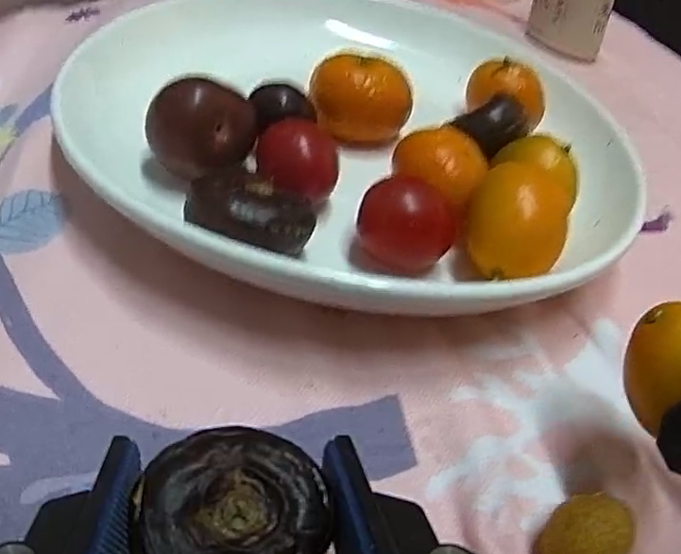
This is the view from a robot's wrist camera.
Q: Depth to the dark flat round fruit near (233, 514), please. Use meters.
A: Roughly 0.098 metres.
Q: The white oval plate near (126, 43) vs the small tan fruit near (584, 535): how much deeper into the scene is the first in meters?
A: Roughly 0.126 metres.
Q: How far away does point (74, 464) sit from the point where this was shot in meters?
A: Roughly 0.133 metres.
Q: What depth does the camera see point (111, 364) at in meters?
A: Roughly 0.157 metres.
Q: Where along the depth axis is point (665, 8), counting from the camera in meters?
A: Roughly 1.380 metres.
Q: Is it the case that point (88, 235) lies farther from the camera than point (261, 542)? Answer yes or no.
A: Yes.
